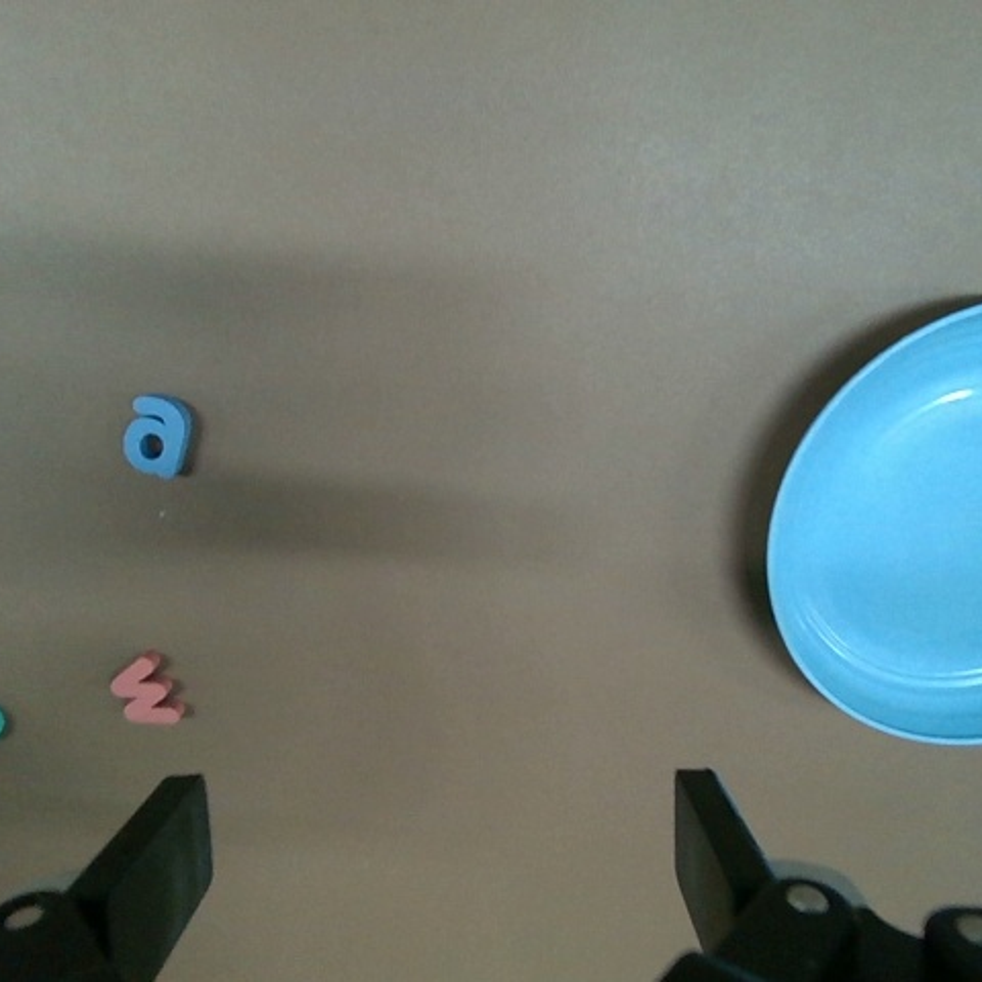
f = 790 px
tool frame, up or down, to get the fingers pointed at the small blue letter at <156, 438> up
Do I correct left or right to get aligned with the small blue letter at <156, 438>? left
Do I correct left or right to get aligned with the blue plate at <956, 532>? right
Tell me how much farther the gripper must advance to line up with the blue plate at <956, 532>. roughly 185 mm
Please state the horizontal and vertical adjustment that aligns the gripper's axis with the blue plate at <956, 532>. right by 216 mm; up by 21 mm
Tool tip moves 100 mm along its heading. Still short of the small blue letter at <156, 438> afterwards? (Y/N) Y
